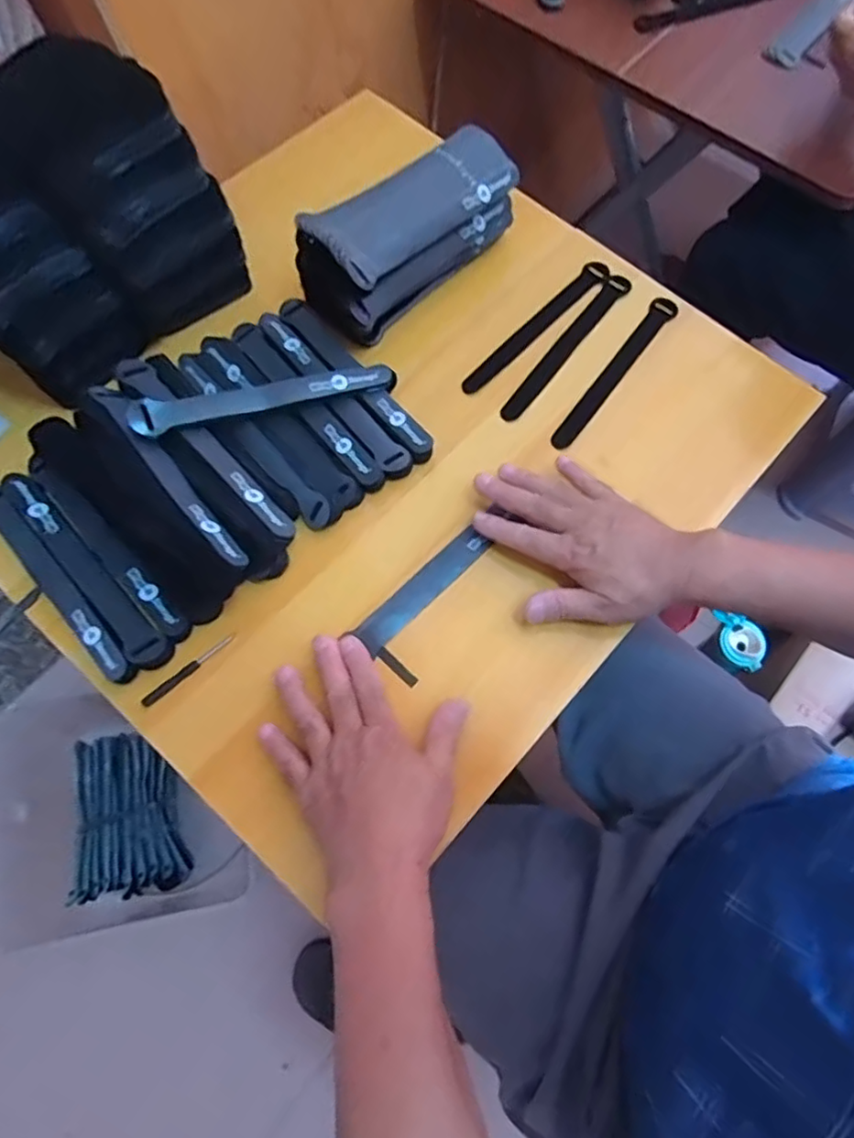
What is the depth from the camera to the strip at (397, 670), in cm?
45.5
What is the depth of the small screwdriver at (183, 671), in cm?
44.2
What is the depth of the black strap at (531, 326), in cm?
55.7
